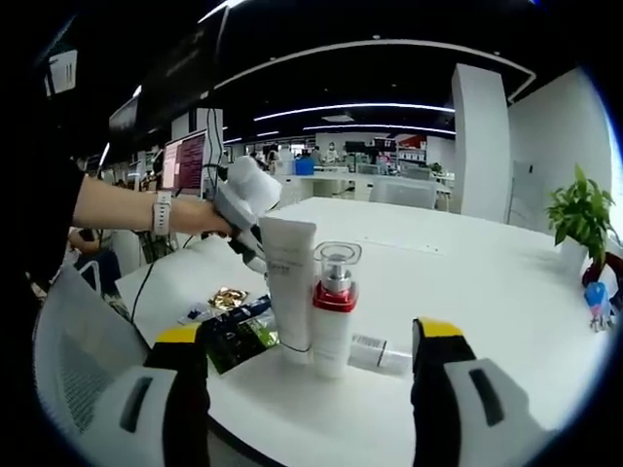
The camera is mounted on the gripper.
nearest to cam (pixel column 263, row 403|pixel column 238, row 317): Pixel column 263, row 403.
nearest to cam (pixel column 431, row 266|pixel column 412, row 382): Pixel column 412, row 382.
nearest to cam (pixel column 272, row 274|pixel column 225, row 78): Pixel column 272, row 274.
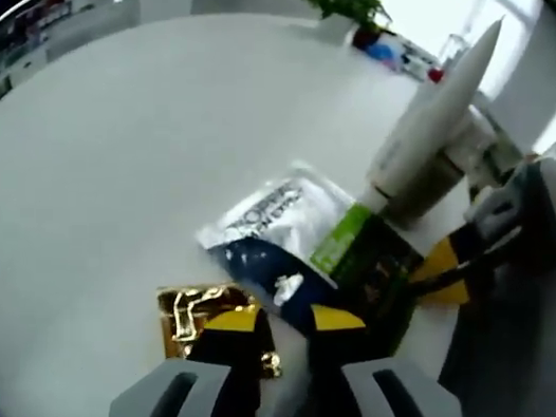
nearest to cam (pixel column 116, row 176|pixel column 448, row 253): Pixel column 448, row 253.
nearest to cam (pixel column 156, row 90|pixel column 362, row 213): Pixel column 362, row 213.
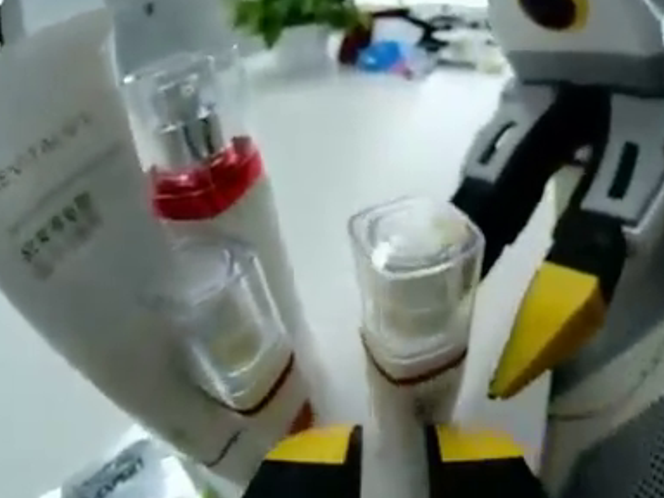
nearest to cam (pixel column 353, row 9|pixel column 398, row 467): Pixel column 398, row 467.
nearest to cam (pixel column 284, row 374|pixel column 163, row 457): Pixel column 284, row 374.
